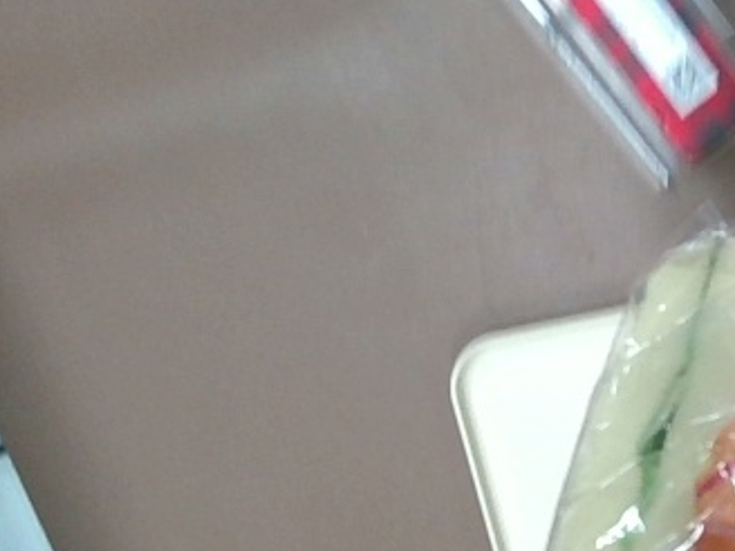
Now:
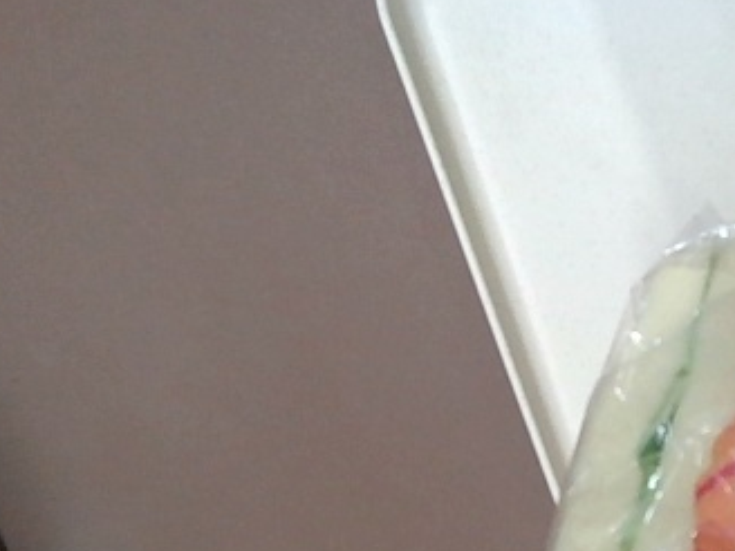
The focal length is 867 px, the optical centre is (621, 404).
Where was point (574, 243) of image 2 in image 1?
[538, 504]
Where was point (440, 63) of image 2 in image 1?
[474, 412]
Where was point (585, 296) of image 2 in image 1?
[541, 530]
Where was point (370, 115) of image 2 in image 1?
[429, 431]
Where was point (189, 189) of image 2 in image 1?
[308, 457]
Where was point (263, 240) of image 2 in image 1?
[351, 488]
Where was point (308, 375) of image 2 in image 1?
out of view
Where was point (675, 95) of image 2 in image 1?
hidden
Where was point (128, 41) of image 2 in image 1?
[285, 378]
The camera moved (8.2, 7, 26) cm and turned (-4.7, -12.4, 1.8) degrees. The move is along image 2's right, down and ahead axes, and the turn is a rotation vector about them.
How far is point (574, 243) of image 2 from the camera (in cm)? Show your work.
Same point in image 1: (538, 504)
Lens distortion: small
With the camera's turn undone = (538, 504) rotated by (4.7, 12.4, -1.8) degrees = (728, 432)
Shift in y = 432 − 243 = 189 px
Pixels from centre = 432 − 404 = 28 px
Depth = (focal length × move down − pixels from centre × move ahead) / shift = (867 × 7 − 28 × 26) / 189 = (6069 − 728) / 189 = 5341 / 189 = 28.3 cm
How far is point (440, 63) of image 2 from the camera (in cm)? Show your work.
Same point in image 1: (474, 412)
Lens distortion: small
With the camera's turn undone = (474, 412) rotated by (4.7, 12.4, -1.8) degrees = (662, 342)
Shift in y = 342 − 63 = 279 px
Pixels from centre = 342 − 404 = -62 px
Depth = (focal length × move down − pixels from centre × move ahead) / shift = (867 × 7 − (-62) × 26) / 279 = (6069 − (-1612)) / 279 = 7681 / 279 = 27.5 cm
